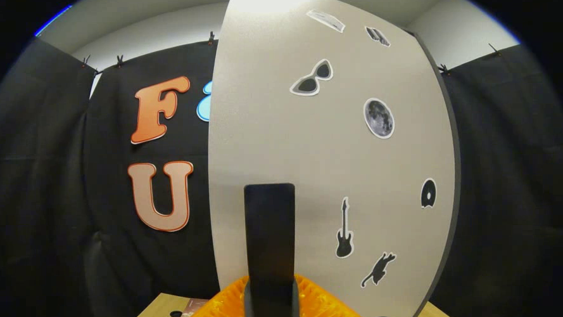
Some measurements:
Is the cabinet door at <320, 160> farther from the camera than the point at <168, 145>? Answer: no
